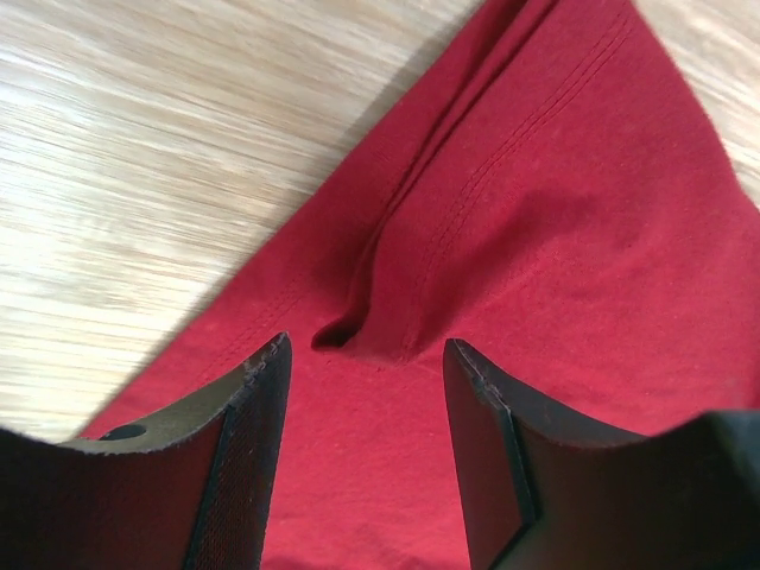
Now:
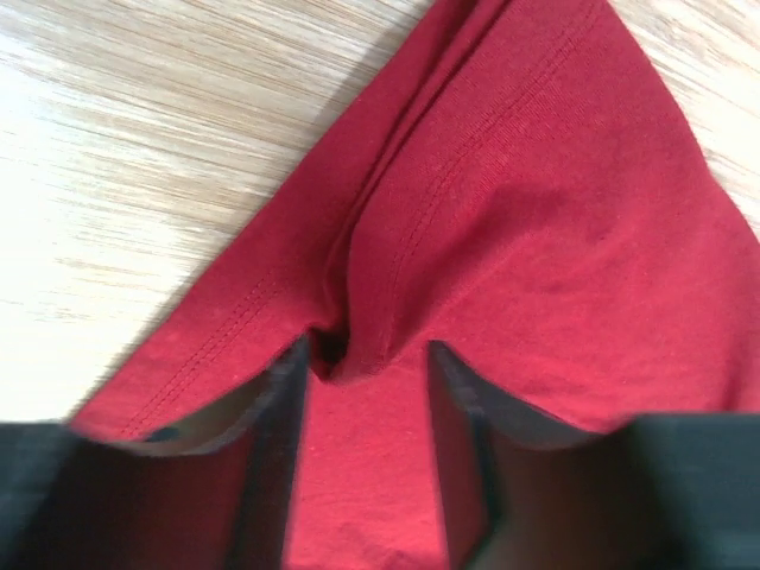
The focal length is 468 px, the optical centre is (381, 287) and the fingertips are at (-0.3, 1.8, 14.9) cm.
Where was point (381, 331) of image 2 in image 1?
[408, 328]
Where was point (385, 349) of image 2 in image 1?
[411, 347]
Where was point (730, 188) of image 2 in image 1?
[758, 200]
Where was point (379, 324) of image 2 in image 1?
[406, 321]
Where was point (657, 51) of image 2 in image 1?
[687, 64]
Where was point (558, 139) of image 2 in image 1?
[589, 146]
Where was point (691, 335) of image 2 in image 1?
[716, 348]
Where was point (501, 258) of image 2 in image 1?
[530, 261]
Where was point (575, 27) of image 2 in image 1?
[609, 38]
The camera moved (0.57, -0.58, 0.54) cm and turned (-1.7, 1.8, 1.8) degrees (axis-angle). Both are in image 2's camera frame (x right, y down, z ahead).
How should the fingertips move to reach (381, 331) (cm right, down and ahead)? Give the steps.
Match in image 1: (408, 328)
Lens distortion: small
Corrected for the turn = (408, 328) rotated by (1.7, -1.8, -1.8) degrees = (394, 313)
Disparity in y = 313 - 331 = -18 px
Pixels from centre = 313 - 287 = 26 px
Depth = (focal length * move down - pixels from centre * move ahead) / disparity = (468 * (-0.58) - 26 * 0.54) / (-18) = (-271.44 - 14.04) / (-18) = -285.48 / (-18) = 15.9 cm
Right of the camera = (x - centre x) * depth / focal length = (381 - 381) * 15.9 / 468 = 0.0 cm
Down from the camera = (y - centre y) * depth / focal length = (331 - 287) * 15.9 / 468 = 1.5 cm
From the fingertips = (right, down, depth) - fingertips = (0.0, 1.5, 15.9) - (-0.3, 1.8, 14.9) = (0.3, -0.3, 1.0) cm
Between the fingers? maybe
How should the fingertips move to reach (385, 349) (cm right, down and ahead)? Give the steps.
Match in image 1: (411, 347)
Lens distortion: small
Corrected for the turn = (411, 347) rotated by (1.7, -1.8, -1.8) degrees = (398, 332)
Disparity in y = 332 - 349 = -17 px
Pixels from centre = 332 - 287 = 45 px
Depth = (focal length * move down - pixels from centre * move ahead) / disparity = (468 * (-0.58) - 45 * 0.54) / (-17) = (-271.44 - 24.3) / (-17) = -295.74 / (-17) = 17.4 cm
Right of the camera = (x - centre x) * depth / focal length = (385 - 381) * 17.4 / 468 = 0.1 cm
Down from the camera = (y - centre y) * depth / focal length = (349 - 287) * 17.4 / 468 = 2.3 cm
From the fingertips = (right, down, depth) - fingertips = (0.1, 2.3, 17.4) - (-0.3, 1.8, 14.9) = (0.4, 0.5, 2.5) cm
Between the fingers? no
